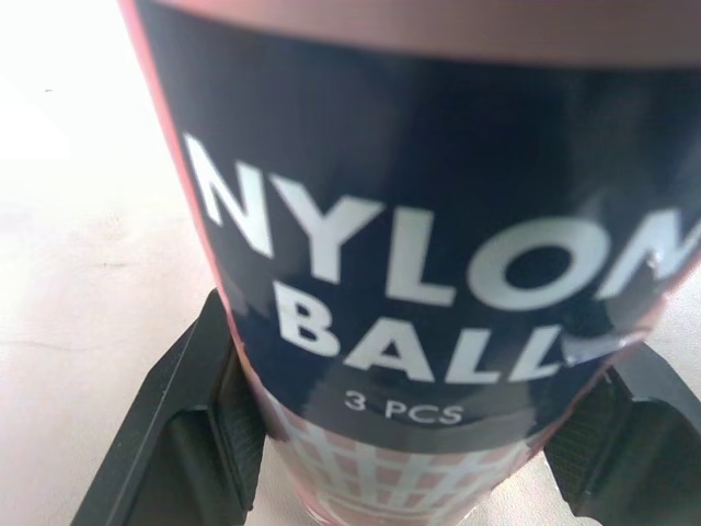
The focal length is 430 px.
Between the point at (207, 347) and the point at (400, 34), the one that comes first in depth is the point at (400, 34).
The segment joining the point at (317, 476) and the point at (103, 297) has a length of 82 mm.
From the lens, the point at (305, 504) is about 79 mm away.
